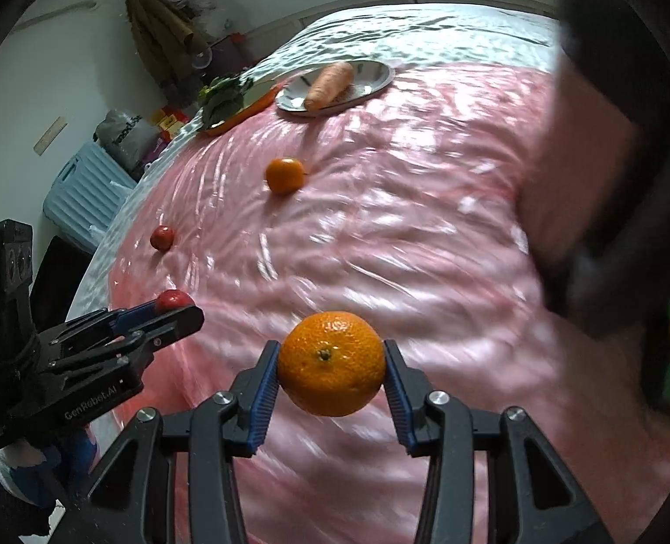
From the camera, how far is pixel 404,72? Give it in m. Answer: Estimated at 0.326 m.
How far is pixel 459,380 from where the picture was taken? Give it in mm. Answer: 134 mm from the camera.
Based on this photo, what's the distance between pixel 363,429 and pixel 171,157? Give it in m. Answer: Roughly 0.562 m in a straight line.
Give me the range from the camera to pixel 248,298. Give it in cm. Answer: It's about 20.8 cm away.
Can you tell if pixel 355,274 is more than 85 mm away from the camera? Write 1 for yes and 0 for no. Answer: 1
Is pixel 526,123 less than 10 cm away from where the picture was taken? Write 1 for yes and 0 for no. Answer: 0
